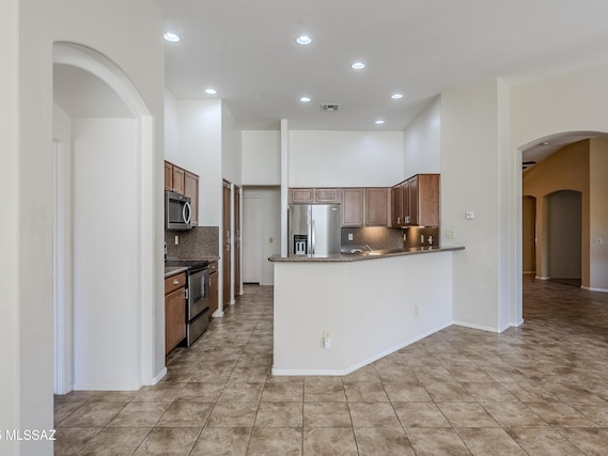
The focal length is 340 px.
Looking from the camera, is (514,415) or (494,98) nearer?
(514,415)

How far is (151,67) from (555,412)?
4.14 metres

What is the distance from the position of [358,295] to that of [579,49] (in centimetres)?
357

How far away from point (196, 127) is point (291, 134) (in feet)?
7.13

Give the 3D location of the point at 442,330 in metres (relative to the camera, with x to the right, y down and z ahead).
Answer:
(1.83, 1.35, 4.47)

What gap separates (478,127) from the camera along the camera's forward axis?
15.0ft

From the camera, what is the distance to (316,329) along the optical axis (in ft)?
10.2

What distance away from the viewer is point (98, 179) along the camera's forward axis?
2.79 meters

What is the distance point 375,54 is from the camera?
383cm

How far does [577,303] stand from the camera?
6033 millimetres

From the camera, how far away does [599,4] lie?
2923 mm

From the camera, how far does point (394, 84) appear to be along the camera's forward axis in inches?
183

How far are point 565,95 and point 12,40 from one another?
5.36 m

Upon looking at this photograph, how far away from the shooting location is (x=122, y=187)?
2.80 metres

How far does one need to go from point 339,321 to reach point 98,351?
2.04 m

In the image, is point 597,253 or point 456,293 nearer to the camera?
point 456,293

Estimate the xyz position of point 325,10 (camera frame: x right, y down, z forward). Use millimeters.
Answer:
(190, -1927, 3008)

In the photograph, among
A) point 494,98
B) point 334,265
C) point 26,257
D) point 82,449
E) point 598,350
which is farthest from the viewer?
point 494,98

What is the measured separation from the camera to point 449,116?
4.84 meters

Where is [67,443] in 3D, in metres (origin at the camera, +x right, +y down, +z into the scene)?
(-1.46, 1.34, 2.11)

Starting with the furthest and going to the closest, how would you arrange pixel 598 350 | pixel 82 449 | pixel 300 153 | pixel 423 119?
1. pixel 300 153
2. pixel 423 119
3. pixel 598 350
4. pixel 82 449

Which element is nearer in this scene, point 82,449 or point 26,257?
point 26,257

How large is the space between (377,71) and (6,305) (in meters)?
4.20
